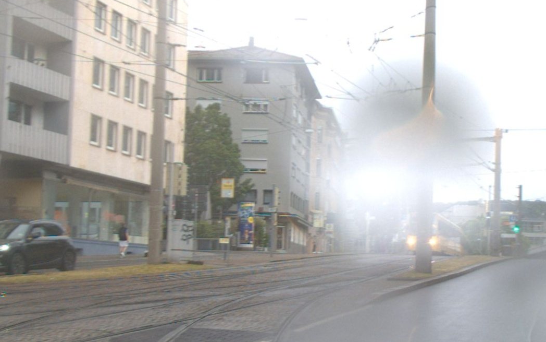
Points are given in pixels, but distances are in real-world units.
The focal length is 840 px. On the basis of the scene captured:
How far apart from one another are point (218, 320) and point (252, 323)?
68 cm

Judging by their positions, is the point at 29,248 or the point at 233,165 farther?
the point at 233,165

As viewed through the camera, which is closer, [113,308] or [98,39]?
[113,308]

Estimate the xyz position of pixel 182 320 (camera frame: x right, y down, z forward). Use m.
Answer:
(-1.40, 2.21, 13.03)

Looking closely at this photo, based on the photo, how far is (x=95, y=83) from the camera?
4294cm

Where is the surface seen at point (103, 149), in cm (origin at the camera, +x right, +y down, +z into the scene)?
(-863, -101, 4355)

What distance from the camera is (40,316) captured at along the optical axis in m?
13.3

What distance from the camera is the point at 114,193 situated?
154ft

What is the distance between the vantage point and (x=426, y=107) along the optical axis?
26792mm

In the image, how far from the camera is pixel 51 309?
47.7ft

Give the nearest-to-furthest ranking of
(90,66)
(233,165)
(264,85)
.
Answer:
(90,66) < (233,165) < (264,85)

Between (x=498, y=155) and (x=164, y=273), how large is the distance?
32408 millimetres

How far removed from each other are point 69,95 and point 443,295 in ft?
85.2

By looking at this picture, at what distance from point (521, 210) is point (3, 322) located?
7145cm

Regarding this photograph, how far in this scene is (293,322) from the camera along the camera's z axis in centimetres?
1310

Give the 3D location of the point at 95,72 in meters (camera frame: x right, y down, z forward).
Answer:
(-8.86, -4.68, 42.91)

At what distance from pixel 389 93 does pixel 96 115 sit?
20026 mm

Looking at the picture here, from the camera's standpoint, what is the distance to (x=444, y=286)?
72.8 feet

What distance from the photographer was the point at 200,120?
7415 centimetres

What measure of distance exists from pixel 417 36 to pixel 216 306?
49.2ft

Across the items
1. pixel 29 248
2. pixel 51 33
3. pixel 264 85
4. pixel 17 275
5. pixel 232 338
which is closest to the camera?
pixel 232 338

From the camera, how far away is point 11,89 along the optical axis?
38.4 metres

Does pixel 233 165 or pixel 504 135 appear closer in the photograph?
pixel 504 135
